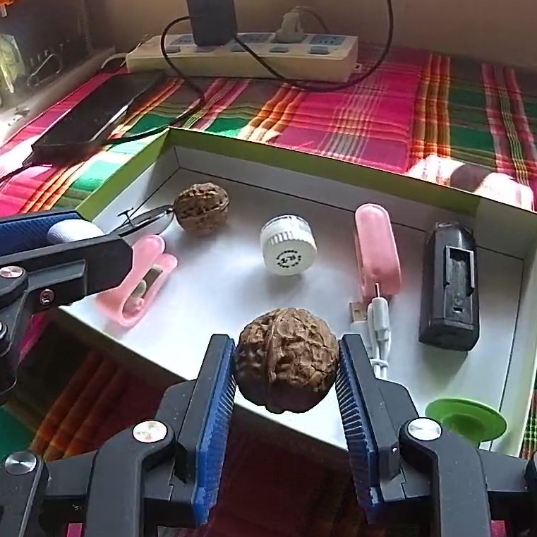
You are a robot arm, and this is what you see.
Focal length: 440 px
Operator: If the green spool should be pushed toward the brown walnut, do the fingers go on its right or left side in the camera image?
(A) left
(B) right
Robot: B
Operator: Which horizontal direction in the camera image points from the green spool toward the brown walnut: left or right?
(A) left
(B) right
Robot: A
